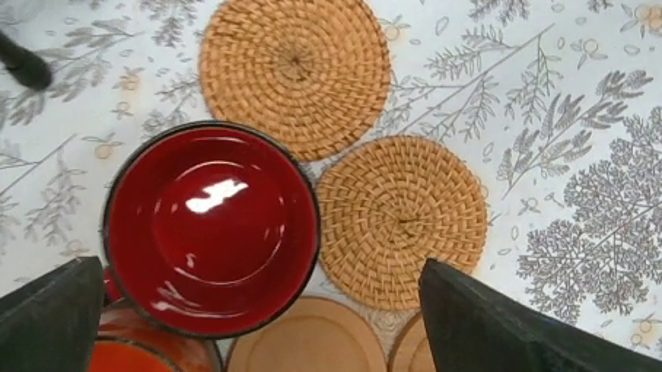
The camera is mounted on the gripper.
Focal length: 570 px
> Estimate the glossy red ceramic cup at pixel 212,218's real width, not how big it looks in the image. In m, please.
0.087 metres
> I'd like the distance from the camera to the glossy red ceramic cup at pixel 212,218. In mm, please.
307 millimetres
